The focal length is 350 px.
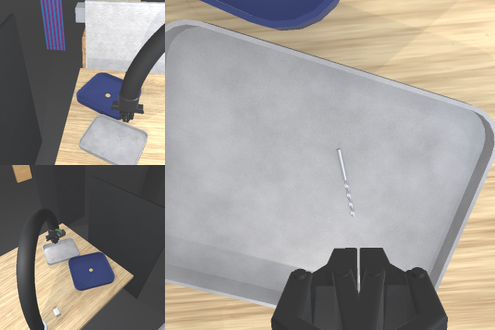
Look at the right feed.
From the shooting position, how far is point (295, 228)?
278 millimetres

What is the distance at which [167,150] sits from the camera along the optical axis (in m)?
0.265

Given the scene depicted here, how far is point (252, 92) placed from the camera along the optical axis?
0.814 ft

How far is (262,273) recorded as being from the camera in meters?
0.292

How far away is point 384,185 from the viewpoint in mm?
262

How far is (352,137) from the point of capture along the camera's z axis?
9.96 inches

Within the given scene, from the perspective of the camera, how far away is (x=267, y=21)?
0.211 metres

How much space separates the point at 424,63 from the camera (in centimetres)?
23.7

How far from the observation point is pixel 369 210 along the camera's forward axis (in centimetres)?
26.9
